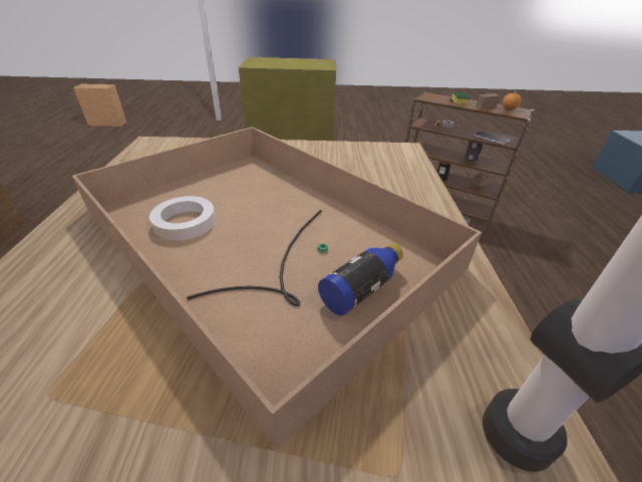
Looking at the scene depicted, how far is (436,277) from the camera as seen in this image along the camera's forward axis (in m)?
0.466

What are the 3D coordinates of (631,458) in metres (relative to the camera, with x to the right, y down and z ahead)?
(0.962, 0.673, 1.068)

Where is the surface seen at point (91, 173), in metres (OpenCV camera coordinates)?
(-0.434, -0.128, 0.653)

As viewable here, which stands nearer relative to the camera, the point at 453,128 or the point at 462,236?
the point at 462,236

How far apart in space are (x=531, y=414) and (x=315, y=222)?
447 millimetres

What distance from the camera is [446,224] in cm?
55.9

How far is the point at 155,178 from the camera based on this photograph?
744mm

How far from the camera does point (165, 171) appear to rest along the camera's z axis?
2.463 feet

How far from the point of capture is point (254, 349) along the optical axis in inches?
17.11

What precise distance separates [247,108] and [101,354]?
6.793 ft

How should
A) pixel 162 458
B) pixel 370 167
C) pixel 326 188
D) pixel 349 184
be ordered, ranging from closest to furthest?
pixel 162 458, pixel 349 184, pixel 326 188, pixel 370 167

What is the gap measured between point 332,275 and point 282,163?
1.437 feet

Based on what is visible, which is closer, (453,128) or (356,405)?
(356,405)

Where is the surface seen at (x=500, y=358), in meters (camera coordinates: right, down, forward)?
(0.227, 0.149, 0.437)

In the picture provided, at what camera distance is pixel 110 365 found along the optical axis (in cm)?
41.7

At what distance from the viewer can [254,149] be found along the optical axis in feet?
2.909

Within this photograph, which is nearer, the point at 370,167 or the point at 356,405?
the point at 356,405

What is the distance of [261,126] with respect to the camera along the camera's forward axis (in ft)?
7.543

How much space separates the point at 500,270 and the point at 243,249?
155.8 cm

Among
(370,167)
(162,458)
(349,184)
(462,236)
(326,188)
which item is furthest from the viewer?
(370,167)

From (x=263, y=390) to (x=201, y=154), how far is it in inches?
22.94

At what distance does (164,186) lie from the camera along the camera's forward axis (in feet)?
2.488

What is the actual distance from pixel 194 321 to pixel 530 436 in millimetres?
355
